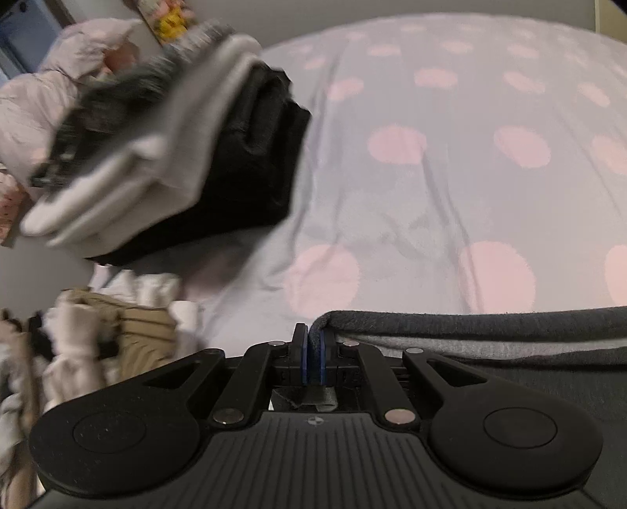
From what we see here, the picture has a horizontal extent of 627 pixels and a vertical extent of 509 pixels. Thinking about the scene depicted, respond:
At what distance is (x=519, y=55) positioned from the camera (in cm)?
34.4

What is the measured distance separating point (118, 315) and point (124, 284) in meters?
0.039

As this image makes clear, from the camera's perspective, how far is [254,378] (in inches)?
3.13

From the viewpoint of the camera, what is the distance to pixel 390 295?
0.219 meters

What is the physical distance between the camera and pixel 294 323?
23.6 centimetres

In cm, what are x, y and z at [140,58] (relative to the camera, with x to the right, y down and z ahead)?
(-96.3, -112.2, 108.9)

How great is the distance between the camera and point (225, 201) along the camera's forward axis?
258 millimetres

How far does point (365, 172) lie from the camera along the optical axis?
0.958ft

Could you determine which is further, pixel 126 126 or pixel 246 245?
pixel 246 245

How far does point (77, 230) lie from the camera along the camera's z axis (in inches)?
8.24

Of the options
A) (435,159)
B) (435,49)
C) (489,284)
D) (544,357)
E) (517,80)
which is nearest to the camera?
(544,357)

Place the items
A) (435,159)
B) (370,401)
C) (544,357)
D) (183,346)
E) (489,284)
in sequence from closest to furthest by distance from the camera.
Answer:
(370,401), (544,357), (489,284), (183,346), (435,159)

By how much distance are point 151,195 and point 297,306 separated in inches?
5.99

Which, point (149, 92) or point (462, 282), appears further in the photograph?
point (462, 282)

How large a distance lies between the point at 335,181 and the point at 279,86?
0.422 feet

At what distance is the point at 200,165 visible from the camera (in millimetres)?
200

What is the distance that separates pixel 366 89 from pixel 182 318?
1.303 ft

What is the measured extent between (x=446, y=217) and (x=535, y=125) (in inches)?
7.85

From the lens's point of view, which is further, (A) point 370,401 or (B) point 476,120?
(B) point 476,120

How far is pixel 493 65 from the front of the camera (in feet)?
1.117

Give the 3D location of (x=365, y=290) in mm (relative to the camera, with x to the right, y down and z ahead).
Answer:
(40, 22, 229)

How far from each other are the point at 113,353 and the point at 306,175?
0.260 meters

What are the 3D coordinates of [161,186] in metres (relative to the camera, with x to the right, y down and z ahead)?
(-0.117, -0.058, 0.194)
